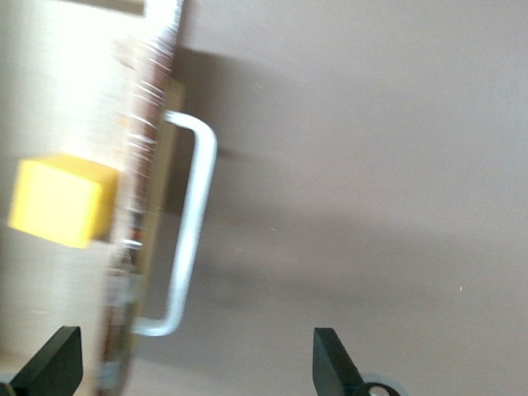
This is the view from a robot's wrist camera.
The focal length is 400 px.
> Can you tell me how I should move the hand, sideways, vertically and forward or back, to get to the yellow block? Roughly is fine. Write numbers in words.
nine centimetres left / five centimetres up / nine centimetres forward
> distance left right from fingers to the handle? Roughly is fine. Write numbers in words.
four centimetres left
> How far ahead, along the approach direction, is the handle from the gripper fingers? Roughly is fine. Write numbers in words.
thirteen centimetres
